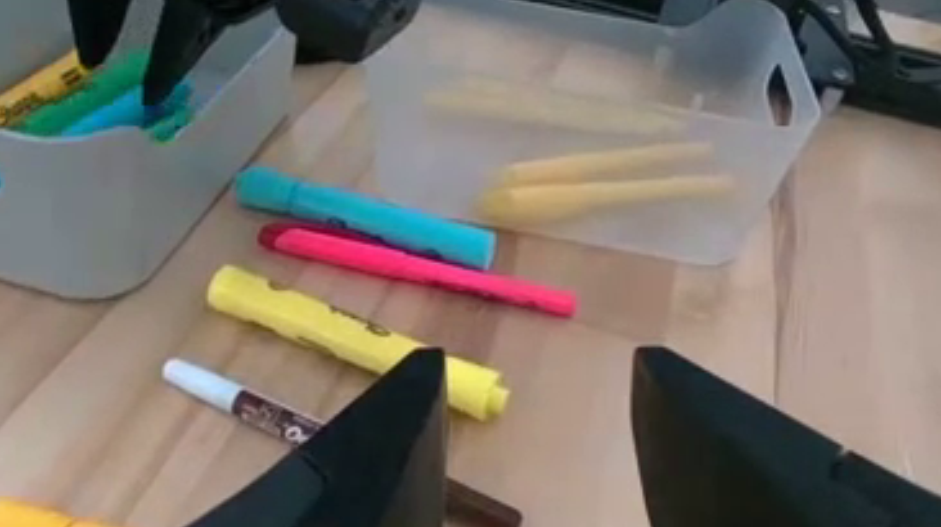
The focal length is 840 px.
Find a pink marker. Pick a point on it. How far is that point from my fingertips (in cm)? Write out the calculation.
Where the fingertips would meet: pixel (546, 392), depth ~ 11.0 cm
Pink marker: pixel (412, 266), depth ~ 35.0 cm
Ahead = object depth - fingertip depth = 35.0 - 11.0 = 24.0 cm
Right of the fingertips ~ -3.4 cm
Down from the fingertips ~ -1.1 cm
Straight-line distance = sqrt(ahead**2 + right**2 + down**2) = sqrt(24.0**2 + (-3.4)**2 + (-1.1)**2) = 24.3 cm
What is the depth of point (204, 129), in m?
0.338
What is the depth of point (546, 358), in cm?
33.0
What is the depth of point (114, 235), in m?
0.308
